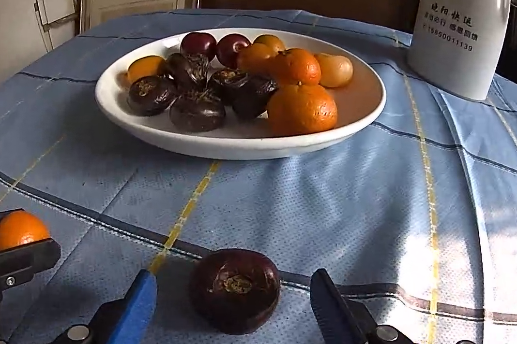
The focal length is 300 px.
### If I'm facing the camera, should I look to my left or right of the small orange near (18, 228) to find the white thermos jug?
left

### If someone pokes the left side of the dark round fruit near (233, 284) from the camera's perspective, does it slide farther or closer with respect to the small orange near (18, 228)?
farther

### If the dark round fruit near (233, 284) had been mistakenly moved to exactly where the white thermos jug is, which way would it need to go back in the image, right or left?
left

### Which side of the photo is the plate near (362, 99) not on, right or left?
left

### With two side-by-side cameras at this spot, which would have the bigger pixel offset between views: the white thermos jug or the small orange near (18, 228)?
the small orange

### After exchanging the positions of the small orange near (18, 228) and the white thermos jug, would the camera see the white thermos jug as the nearer of the two?
yes

